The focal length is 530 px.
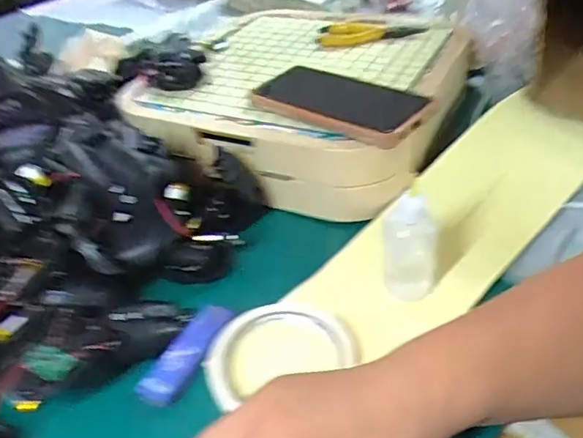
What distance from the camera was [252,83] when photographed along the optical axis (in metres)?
0.549

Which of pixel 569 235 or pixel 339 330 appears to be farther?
pixel 569 235

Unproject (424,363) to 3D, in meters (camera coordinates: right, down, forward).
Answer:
(0.069, 0.075, 0.275)

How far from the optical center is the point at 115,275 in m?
0.390

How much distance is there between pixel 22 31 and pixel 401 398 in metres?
0.765

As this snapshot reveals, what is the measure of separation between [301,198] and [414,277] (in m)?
0.132

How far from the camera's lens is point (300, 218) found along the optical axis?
0.481m

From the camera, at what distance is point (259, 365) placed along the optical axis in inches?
16.31

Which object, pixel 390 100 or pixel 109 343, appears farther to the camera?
pixel 390 100

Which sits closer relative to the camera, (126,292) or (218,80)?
(126,292)

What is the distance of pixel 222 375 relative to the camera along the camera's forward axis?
345mm

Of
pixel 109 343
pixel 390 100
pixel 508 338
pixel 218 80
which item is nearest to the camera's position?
pixel 508 338

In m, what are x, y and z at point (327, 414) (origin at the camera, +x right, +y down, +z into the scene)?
(0.016, 0.089, 0.242)

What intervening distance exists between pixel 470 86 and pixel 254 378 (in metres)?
0.443

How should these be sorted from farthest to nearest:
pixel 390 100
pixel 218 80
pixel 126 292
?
pixel 218 80 → pixel 390 100 → pixel 126 292

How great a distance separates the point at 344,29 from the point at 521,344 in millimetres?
443

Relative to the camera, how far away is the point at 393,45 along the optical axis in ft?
1.874

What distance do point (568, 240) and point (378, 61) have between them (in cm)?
25.8

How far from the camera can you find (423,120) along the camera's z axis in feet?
1.404

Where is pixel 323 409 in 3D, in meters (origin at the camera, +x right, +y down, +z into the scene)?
(0.015, 0.088, 0.245)

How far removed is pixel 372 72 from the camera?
0.529 m

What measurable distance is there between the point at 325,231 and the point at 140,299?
16.8 centimetres

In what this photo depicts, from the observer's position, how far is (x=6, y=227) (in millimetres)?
397
